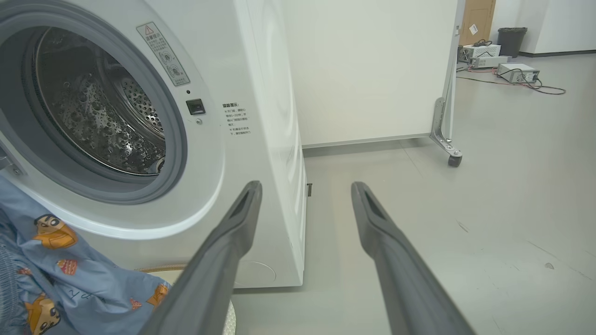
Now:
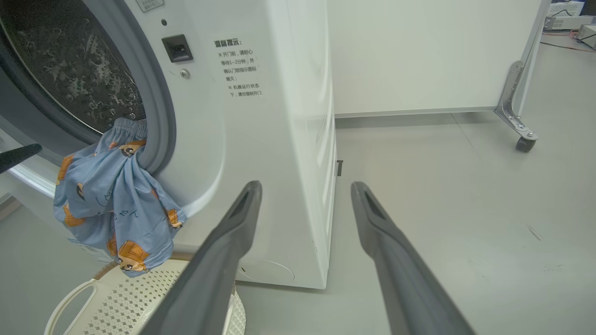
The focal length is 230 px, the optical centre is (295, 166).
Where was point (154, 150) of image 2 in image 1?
[167, 175]
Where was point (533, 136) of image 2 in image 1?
[458, 153]
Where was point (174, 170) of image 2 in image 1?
[180, 191]
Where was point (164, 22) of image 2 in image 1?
[188, 91]
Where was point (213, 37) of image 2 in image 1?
[222, 101]
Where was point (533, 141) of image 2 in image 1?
[460, 158]
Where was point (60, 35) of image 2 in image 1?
[71, 88]
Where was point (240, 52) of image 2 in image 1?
[238, 110]
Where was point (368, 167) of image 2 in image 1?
[334, 188]
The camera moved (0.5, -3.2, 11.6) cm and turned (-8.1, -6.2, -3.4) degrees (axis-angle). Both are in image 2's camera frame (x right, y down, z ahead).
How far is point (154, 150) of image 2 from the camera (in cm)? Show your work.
In image 1: (167, 175)
Lens distortion: small
Corrected for the turn = (167, 175) rotated by (8.1, 6.2, 3.4) degrees = (198, 136)
Disparity in x = 198 - 154 = 44 px
Pixels from centre = 198 - 295 = -97 px
Depth = (focal length × move right - pixels from centre × move ahead) / disparity = (230 × 0.5 - (-97) × 11.6) / 44 = (115 - (-1125.2)) / 44 = 1240.2 / 44 = 28.2 cm
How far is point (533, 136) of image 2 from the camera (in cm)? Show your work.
In image 1: (458, 153)
Lens distortion: too large to triangulate
Estimated depth ≈ 63.9 cm
